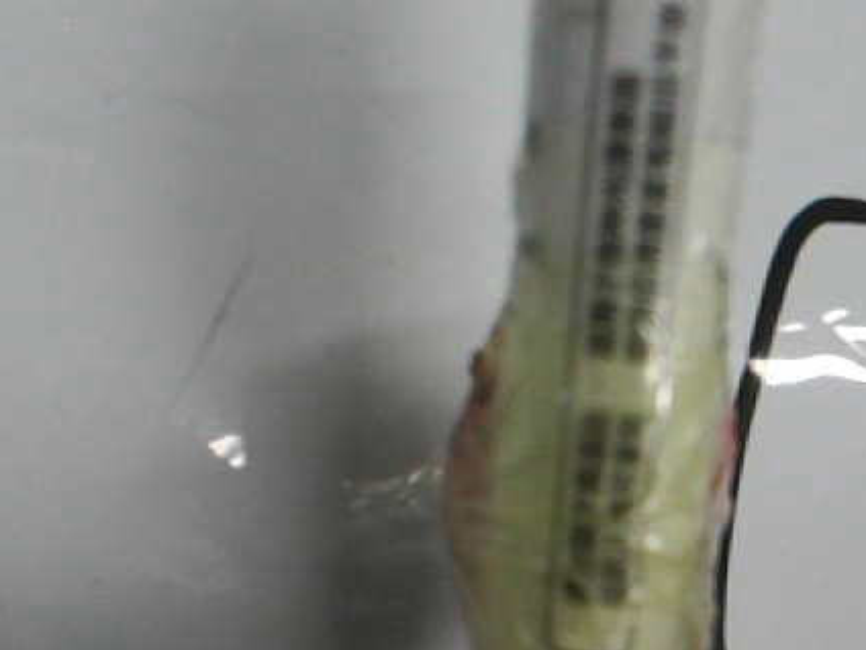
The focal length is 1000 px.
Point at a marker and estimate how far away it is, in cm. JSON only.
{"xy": [603, 411], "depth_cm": 6.1}
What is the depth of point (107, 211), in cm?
9.6
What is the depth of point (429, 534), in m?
0.12
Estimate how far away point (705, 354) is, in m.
0.06
